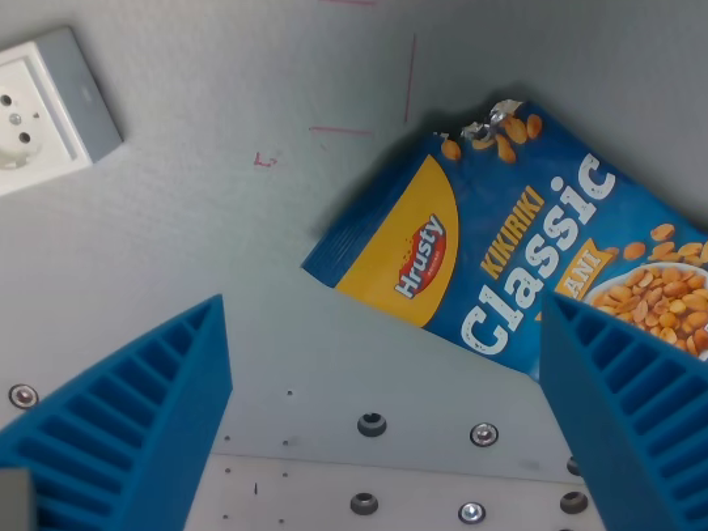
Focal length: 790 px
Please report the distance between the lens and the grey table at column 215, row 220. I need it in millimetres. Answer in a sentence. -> It's roughly 450 mm from the lens.
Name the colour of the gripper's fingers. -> The gripper's fingers are blue.
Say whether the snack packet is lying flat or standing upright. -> The snack packet is lying flat on the table.
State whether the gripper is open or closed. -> The gripper is open, with a wide gap between its two fingers.
